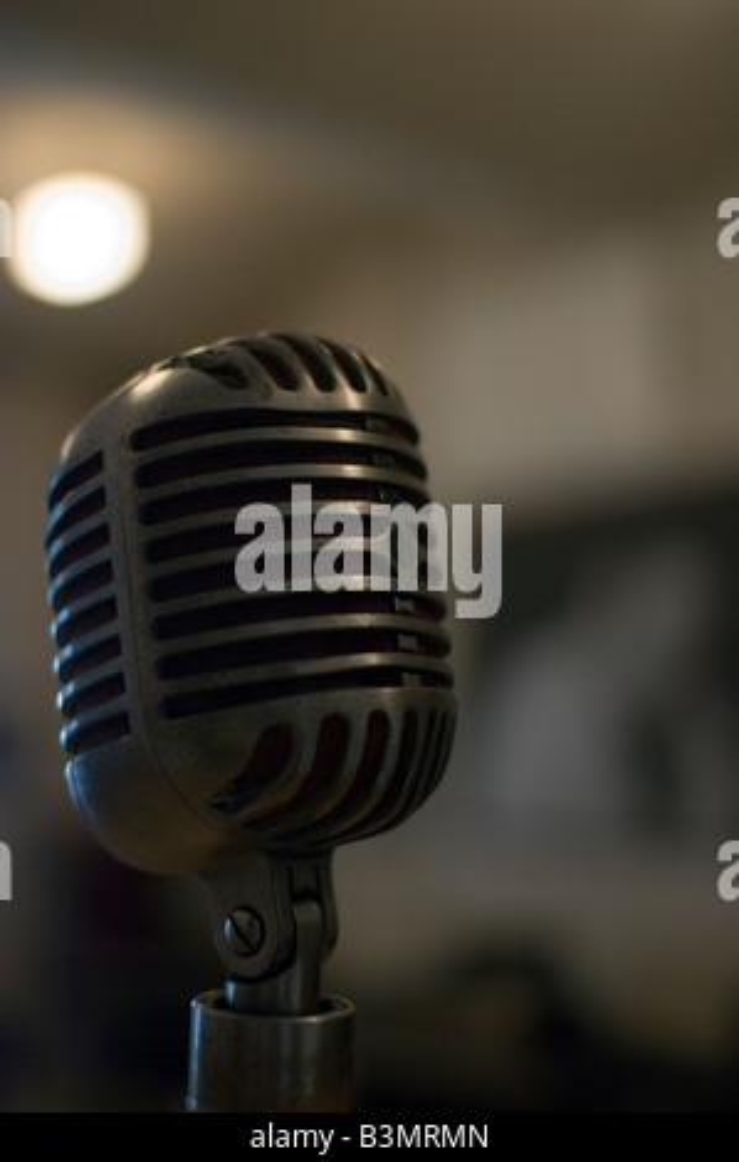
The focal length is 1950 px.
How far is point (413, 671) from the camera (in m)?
0.42
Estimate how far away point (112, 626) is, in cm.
41.1
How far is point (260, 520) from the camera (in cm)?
40.3
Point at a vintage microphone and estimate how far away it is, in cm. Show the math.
Pixel: (245, 676)
Opposite edges: (223, 342), (275, 1106)
Size in pixels = sqrt((275 - 223)^2 + (1106 - 342)^2) = 766 px
Actual size: about 16.1 cm
Distance = focal length * actual size / size in pixels = 1950 * 16.1 / 766 = 41.0 cm
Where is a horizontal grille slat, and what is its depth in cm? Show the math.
Pixel: (305, 686)
Opposite edges: (161, 703), (448, 668)
Size in pixels = sqrt((448 - 161)^2 + (703 - 668)^2) = 289 px
Actual size: about 6.0 cm
Distance = focal length * actual size / size in pixels = 1950 * 6.0 / 289 = 40.5 cm
